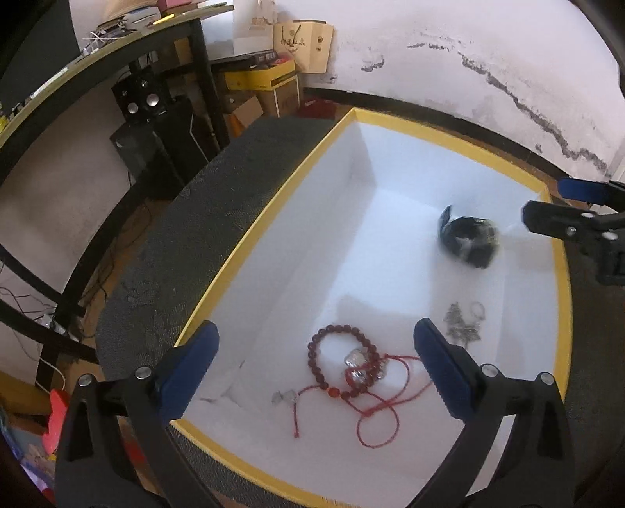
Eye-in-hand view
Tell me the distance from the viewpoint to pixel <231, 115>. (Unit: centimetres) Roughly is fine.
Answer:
82
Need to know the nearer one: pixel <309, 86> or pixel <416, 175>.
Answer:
pixel <416, 175>
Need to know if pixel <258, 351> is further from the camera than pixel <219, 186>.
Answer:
no
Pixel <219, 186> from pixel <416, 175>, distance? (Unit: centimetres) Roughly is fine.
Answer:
27
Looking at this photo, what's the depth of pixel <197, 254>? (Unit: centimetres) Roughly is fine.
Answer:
26
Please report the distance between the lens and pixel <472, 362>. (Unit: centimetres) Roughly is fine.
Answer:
7
